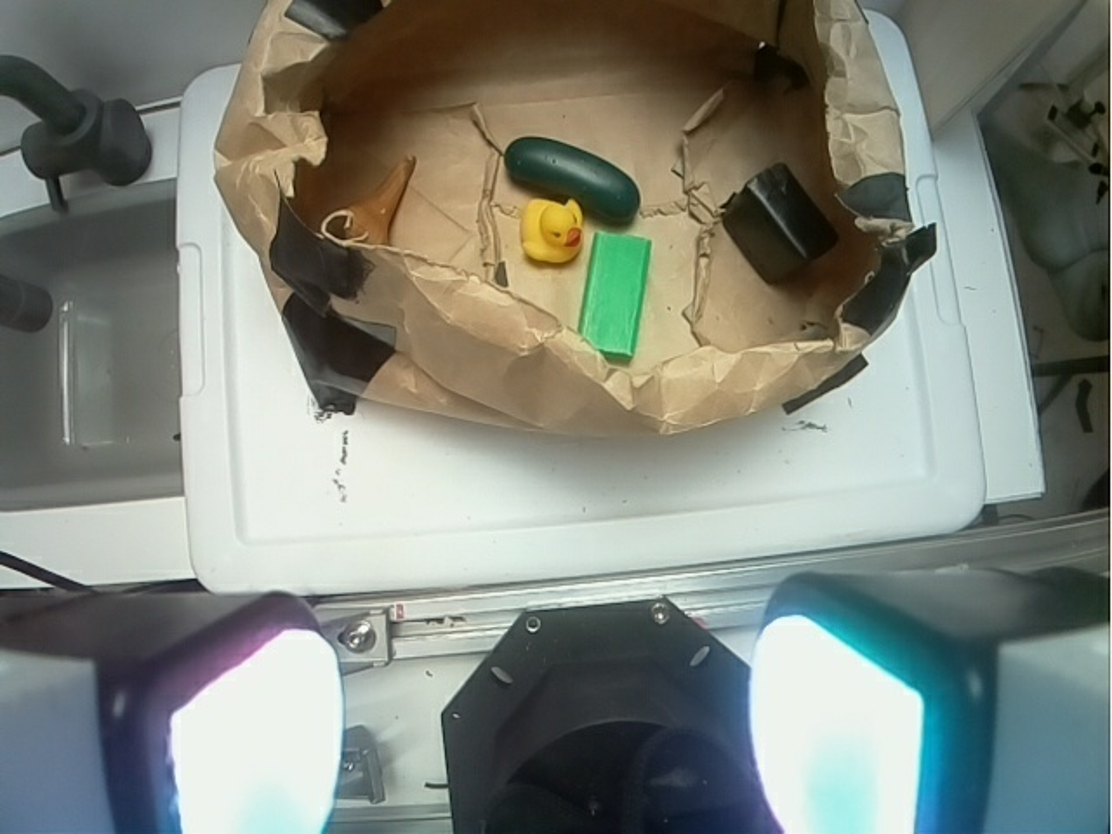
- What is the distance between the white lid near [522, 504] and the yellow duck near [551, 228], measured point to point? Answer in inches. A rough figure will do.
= 5
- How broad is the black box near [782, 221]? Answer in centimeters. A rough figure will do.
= 4
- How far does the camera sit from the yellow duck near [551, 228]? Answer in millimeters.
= 277
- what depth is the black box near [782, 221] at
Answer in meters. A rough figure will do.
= 0.25
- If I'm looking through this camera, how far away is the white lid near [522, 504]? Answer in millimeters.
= 289
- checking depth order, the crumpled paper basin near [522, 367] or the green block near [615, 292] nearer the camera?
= crumpled paper basin
